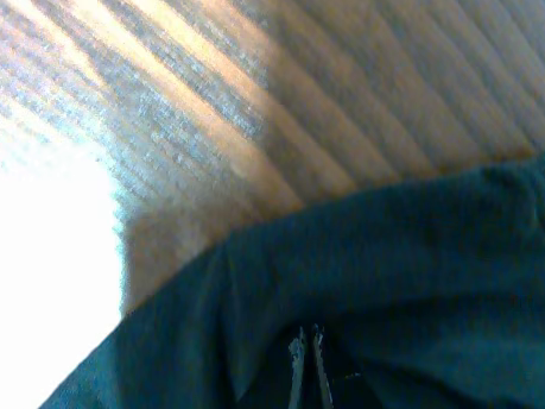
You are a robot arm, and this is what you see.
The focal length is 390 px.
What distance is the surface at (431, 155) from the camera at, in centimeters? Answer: 9.6
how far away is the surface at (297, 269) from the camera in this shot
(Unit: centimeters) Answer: 9.4
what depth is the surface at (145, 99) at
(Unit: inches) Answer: 3.4
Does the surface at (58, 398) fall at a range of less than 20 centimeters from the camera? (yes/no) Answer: yes
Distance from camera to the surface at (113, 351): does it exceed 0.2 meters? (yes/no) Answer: no
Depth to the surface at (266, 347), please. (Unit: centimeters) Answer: 9.6
